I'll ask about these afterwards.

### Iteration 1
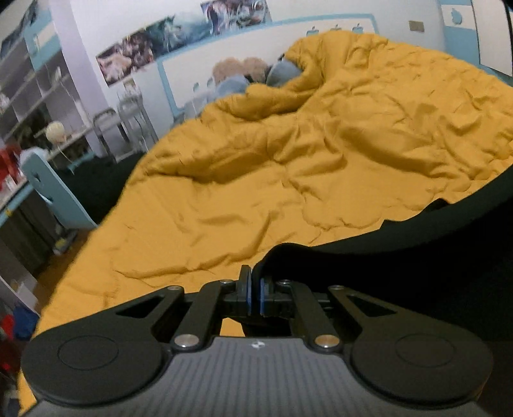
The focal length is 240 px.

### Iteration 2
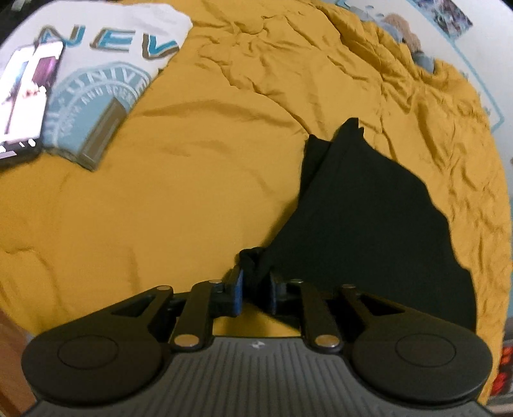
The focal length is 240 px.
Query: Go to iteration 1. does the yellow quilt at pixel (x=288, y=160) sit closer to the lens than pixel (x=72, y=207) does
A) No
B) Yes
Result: B)
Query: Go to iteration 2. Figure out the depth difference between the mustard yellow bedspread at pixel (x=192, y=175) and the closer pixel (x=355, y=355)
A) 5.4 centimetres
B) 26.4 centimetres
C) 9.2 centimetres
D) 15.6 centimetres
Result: D)
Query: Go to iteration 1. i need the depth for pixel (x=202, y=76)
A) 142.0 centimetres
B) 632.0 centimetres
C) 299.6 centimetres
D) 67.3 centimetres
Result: A)
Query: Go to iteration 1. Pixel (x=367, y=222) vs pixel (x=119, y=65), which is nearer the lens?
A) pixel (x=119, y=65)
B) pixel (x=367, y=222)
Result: B)
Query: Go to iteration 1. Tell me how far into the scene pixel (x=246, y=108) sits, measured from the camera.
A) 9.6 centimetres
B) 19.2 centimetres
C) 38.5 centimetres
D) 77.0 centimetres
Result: D)
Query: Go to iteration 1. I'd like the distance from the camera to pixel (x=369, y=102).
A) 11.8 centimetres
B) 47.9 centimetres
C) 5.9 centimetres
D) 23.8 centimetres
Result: B)
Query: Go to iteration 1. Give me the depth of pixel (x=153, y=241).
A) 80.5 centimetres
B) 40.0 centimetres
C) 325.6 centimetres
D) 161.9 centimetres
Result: B)
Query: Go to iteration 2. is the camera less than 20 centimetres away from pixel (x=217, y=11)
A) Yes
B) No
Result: B)
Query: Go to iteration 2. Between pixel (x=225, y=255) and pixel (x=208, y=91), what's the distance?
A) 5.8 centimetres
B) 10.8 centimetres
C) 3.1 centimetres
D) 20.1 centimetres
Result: D)
